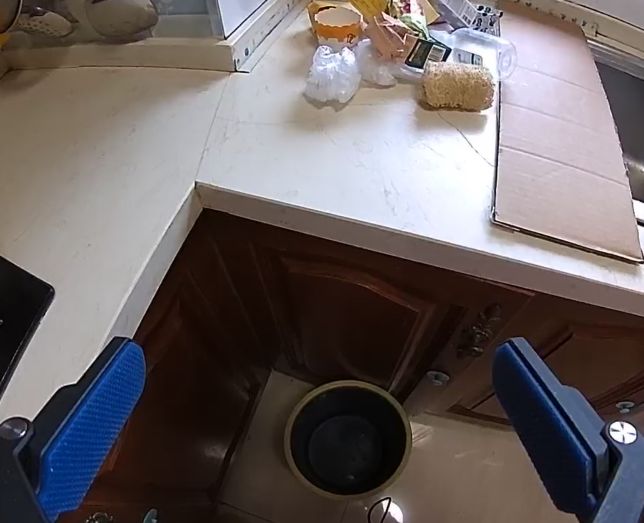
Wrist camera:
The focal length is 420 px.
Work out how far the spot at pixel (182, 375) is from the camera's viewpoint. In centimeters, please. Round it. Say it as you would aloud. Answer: fifty-one centimetres
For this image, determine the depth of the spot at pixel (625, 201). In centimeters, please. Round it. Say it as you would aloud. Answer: thirty-five centimetres
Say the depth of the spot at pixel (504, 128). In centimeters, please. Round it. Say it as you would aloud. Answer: forty centimetres
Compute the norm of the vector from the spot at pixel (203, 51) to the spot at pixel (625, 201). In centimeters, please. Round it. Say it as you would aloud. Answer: fifty-two centimetres
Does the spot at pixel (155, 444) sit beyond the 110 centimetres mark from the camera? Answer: no
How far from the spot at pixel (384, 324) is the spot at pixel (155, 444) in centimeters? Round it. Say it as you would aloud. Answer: thirty-four centimetres
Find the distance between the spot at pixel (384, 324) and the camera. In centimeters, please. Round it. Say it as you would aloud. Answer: fifty-three centimetres
